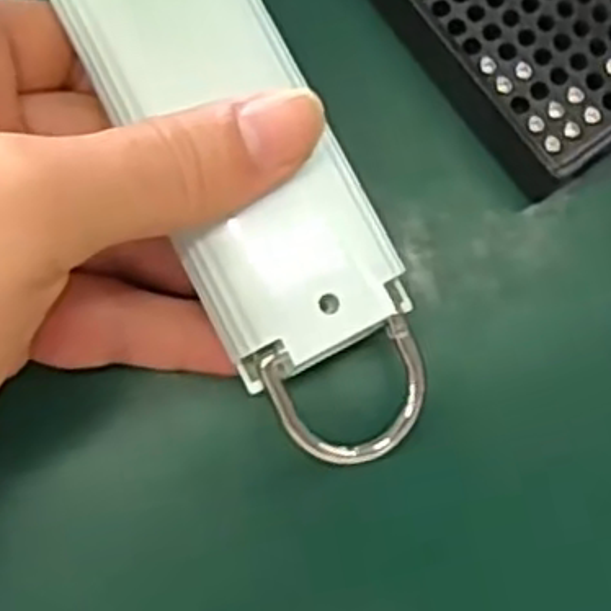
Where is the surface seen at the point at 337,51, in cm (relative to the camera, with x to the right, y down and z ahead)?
(0.8, -6.4, 25.2)

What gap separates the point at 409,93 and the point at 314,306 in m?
0.075

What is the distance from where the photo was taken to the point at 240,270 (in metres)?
0.202

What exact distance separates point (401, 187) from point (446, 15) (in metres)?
0.043

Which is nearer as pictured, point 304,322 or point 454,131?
point 304,322

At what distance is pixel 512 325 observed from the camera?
24.5 cm

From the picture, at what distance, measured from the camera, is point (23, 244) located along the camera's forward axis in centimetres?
15.7

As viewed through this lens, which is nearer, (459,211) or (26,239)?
(26,239)

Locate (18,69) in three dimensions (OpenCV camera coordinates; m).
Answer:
(-0.061, -0.050, 0.208)

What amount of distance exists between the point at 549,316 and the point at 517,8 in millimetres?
74

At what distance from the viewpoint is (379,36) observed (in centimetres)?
25.2

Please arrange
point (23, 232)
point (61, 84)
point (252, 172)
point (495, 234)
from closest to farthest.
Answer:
point (23, 232)
point (252, 172)
point (61, 84)
point (495, 234)

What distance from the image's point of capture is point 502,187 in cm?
24.7

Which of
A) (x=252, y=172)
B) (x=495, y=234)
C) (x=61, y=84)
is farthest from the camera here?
(x=495, y=234)

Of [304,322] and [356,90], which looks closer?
[304,322]

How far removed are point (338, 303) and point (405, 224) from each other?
5.0 cm

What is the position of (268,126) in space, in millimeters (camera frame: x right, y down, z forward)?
(-7, -34, 191)

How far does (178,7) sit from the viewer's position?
0.677 feet

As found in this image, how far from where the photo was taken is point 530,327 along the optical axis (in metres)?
0.246

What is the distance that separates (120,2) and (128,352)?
7.7 cm

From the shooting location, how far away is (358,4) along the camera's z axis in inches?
9.95

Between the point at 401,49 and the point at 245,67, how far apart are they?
0.184 feet

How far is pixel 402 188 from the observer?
0.248 metres
